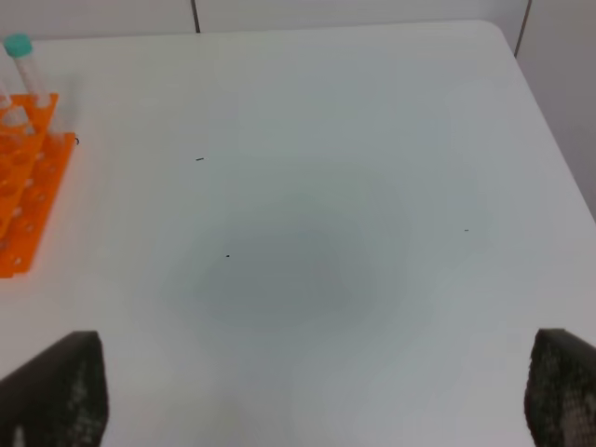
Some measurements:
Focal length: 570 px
**Is the surface at (543, 395) in front of the rack at (24, 187), as seen from the camera?**
yes

**For the surface at (289, 33) and the surface at (508, 250), how much farther from the camera is the first? No need to be exact.**
Estimated 20 centimeters.

**Which would the camera see as farther away: the surface at (340, 394) or the surface at (148, 169)?**
My answer is the surface at (148, 169).

**At what distance from the camera does the surface at (211, 381) appear? No need to be exact.**
Maybe 36 centimeters.

**Checking: how far is the surface at (334, 392) from my camera right now? No need to be exact.**
Close to 35 centimeters.

